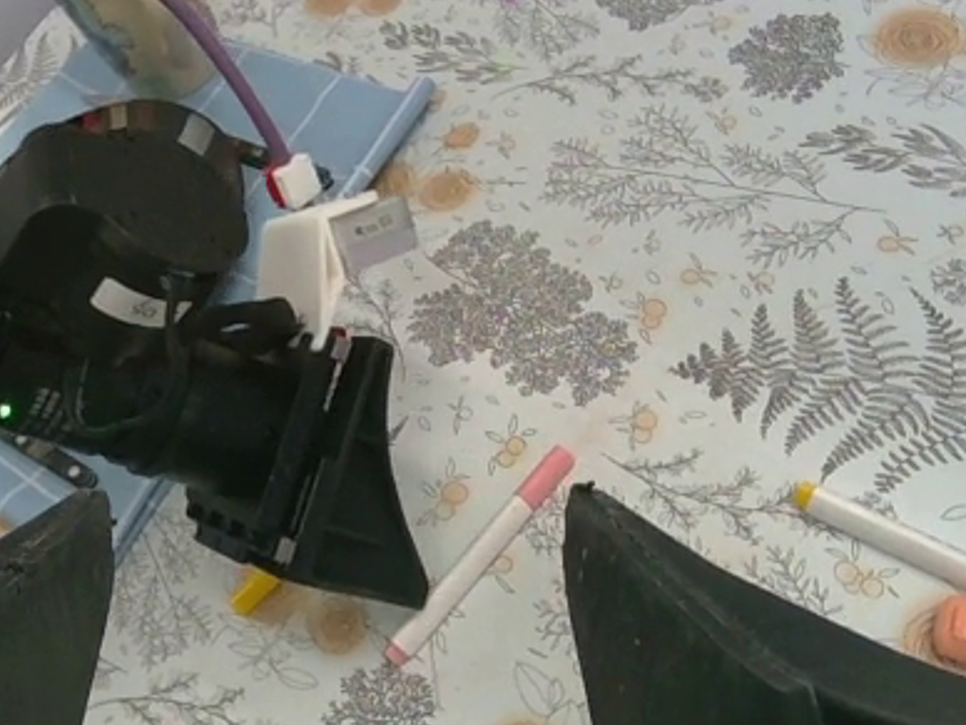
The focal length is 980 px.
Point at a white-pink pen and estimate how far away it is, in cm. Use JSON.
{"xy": [553, 469], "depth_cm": 44.9}
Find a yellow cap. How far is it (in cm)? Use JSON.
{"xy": [242, 599], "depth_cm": 46.9}
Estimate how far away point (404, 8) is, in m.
0.636
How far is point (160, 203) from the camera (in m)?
0.294
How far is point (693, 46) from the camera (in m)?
0.542
